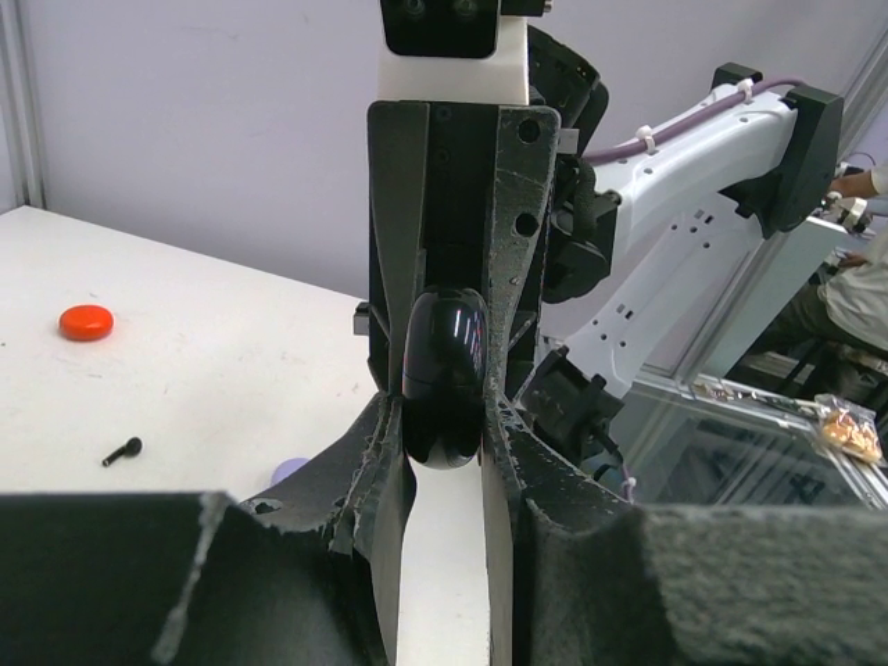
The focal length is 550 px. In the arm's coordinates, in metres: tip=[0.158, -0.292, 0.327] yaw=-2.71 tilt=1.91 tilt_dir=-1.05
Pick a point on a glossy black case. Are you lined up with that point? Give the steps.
Glossy black case: pixel (444, 364)
Spot straight below the gripper: (444, 404)
Error right in the image: about -0.005 m
Error up in the image: about -0.013 m (measured in the arm's xy plane; from this camera angle, the point appears above the landing spot)
Image right, in the arm's axes = (cos(yaw), sin(yaw)) = (cos(-2.71), sin(-2.71)) = (-0.908, -0.418)
Image up, in the arm's axes = (-sin(yaw), cos(yaw)) = (0.418, -0.908)
Move = error right * image right + error up * image up = -0.005 * (-0.908, -0.418) + (-0.013) * (0.418, -0.908) = (-0.001, 0.014) m
Target = tip + move = (0.158, -0.292) + (-0.001, 0.014) = (0.157, -0.278) m
Distance to move = sqrt((-0.001)^2 + 0.014^2) = 0.014 m
Lined up (within 0.02 m)? 0.014 < 0.02, so yes
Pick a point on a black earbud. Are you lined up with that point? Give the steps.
Black earbud: pixel (122, 450)
Spot straight below the gripper: (444, 404)
Error right in the image: about -0.220 m
Error up in the image: about 0.231 m (measured in the arm's xy plane; from this camera angle, the point appears below the landing spot)
Image right, in the arm's axes = (cos(yaw), sin(yaw)) = (cos(-2.71), sin(-2.71)) = (-0.908, -0.418)
Image up, in the arm's axes = (-sin(yaw), cos(yaw)) = (0.418, -0.908)
Move = error right * image right + error up * image up = -0.220 * (-0.908, -0.418) + 0.231 * (0.418, -0.908) = (0.296, -0.118) m
Target = tip + move = (0.158, -0.292) + (0.296, -0.118) = (0.454, -0.410) m
Distance to move = sqrt(0.296^2 + (-0.118)^2) = 0.319 m
Lined up (within 0.02 m)? 0.319 >= 0.02, so no
